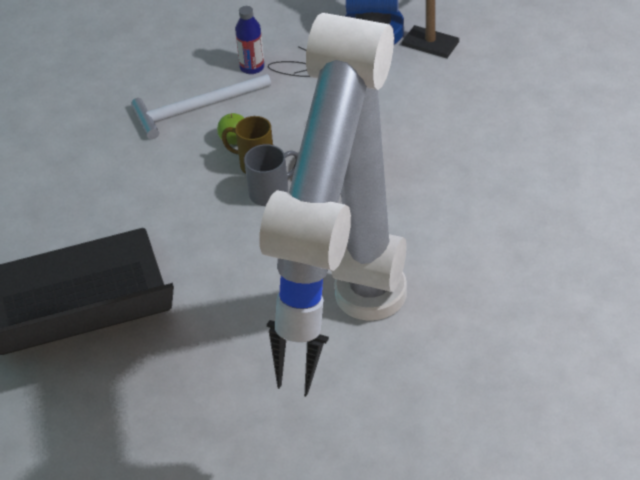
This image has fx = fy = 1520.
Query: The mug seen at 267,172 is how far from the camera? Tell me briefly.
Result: Its depth is about 2.92 m.
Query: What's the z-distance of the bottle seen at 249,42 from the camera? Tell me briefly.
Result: 3.20 m or so.
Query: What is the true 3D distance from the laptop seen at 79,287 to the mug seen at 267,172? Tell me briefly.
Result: ~0.42 m
